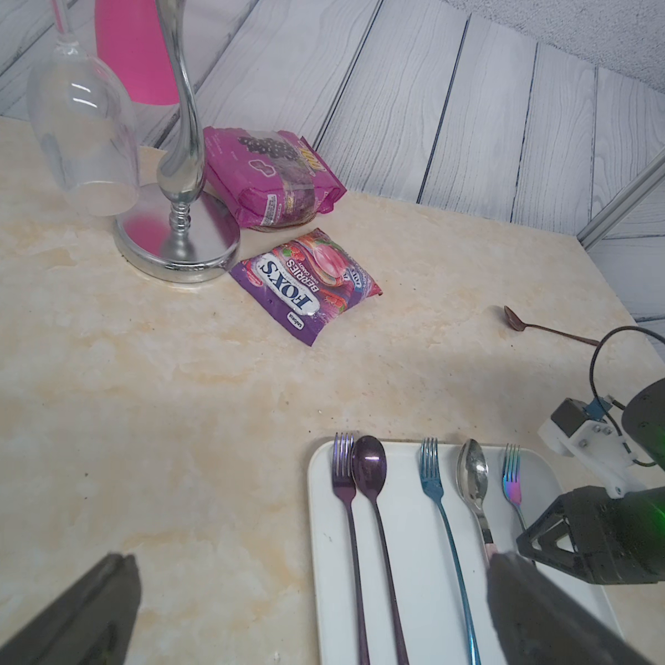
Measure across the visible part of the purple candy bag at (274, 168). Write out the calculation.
Actual size ≈ 13.3 cm
Edge pixels: (271, 229), (276, 132)
Size in the image = √((276 - 271)² + (229 - 132)²) = 97 px
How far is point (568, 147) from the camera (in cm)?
69.9
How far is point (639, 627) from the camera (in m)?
0.367
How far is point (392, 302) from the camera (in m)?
0.506
